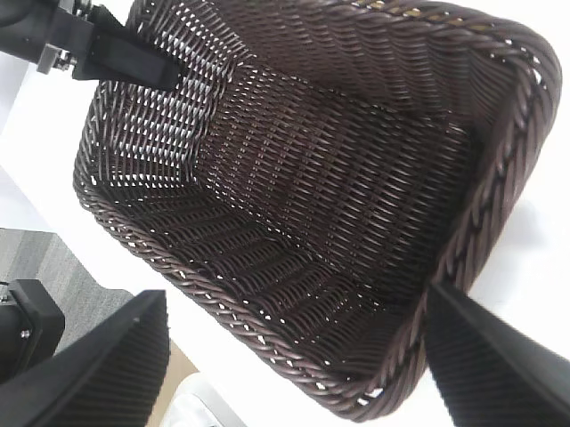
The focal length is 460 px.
- depth difference (the point at (340, 243) farther than the point at (386, 22)): 10.9 cm.
- the point at (280, 238) ↔ the point at (369, 19) distance: 17.6 cm.
- more distant of the point at (523, 171) / the point at (369, 19): The point at (369, 19).
- more distant: the point at (402, 304) or the point at (226, 372): The point at (226, 372).
- measured depth of the point at (280, 238): 34.3 cm.
- spatial distance the point at (402, 304) to the point at (386, 22): 16.9 cm.
- est. distance the point at (523, 171) to the point at (226, 372): 29.0 cm.
